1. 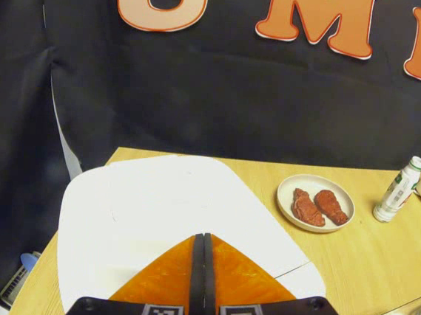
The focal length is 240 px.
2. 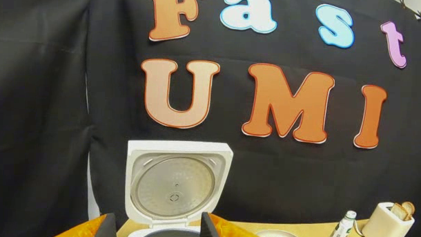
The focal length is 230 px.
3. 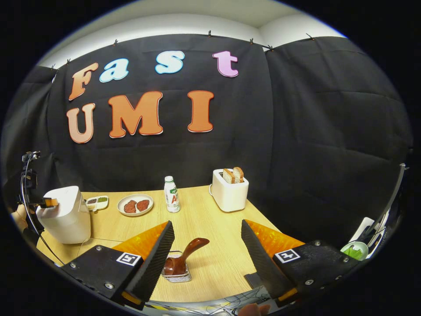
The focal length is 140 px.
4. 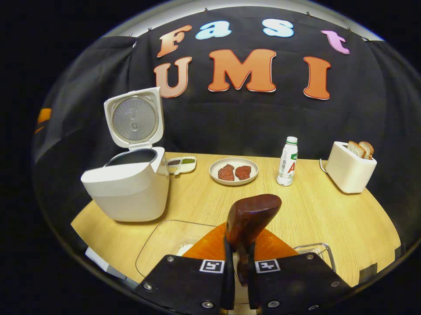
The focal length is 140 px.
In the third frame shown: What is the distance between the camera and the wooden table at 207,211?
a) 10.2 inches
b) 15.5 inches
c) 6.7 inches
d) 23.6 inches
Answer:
d
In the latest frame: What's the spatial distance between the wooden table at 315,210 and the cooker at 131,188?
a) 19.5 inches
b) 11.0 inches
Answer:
a
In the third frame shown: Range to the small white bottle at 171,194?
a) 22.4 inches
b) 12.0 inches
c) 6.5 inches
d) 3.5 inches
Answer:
a
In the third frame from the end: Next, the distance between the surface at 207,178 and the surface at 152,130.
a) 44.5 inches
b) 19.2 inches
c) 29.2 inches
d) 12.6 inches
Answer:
b
